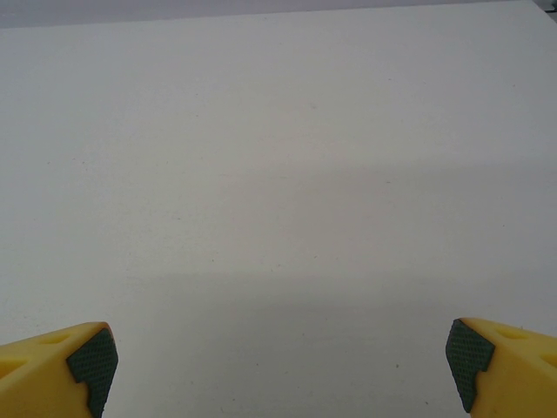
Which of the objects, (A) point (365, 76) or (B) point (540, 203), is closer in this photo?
(B) point (540, 203)

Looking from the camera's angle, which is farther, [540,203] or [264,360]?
[540,203]

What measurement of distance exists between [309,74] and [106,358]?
0.816 feet

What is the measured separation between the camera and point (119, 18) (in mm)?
366

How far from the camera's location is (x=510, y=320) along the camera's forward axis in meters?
0.147

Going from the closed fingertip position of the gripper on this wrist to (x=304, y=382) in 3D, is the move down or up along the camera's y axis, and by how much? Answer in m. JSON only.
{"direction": "down", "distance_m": 0.035}

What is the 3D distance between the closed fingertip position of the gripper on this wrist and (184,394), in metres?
0.072

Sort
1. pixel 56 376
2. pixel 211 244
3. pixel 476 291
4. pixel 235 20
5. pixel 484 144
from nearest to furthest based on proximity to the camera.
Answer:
pixel 56 376 → pixel 476 291 → pixel 211 244 → pixel 484 144 → pixel 235 20

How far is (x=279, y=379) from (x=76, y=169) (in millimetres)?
189

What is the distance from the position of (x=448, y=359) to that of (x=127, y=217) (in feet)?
0.576

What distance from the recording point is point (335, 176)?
207mm

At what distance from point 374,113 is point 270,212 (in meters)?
0.111

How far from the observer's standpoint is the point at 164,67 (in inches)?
11.85

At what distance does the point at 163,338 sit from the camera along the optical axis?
0.501 ft

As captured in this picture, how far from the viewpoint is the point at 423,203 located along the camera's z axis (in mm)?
190

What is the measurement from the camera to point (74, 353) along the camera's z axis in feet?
0.252

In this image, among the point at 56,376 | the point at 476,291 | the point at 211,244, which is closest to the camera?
the point at 56,376

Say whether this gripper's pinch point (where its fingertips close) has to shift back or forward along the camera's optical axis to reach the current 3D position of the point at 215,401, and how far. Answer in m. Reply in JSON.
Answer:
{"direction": "forward", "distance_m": 0.042}

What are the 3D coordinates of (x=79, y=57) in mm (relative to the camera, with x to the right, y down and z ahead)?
(-192, -144, 322)

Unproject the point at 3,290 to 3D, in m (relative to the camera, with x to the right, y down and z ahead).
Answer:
(-0.142, 0.042, 0.173)

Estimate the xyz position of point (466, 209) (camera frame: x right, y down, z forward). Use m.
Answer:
(0.102, 0.001, 0.186)

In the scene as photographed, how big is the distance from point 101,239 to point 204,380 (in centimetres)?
10.0

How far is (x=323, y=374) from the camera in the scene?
139 millimetres

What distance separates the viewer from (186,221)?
0.193 meters

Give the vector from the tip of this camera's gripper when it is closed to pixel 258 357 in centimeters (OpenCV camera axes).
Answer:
(-1.0, 2.8, 5.1)

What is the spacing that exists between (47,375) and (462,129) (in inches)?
9.64

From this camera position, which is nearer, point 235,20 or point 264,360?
point 264,360
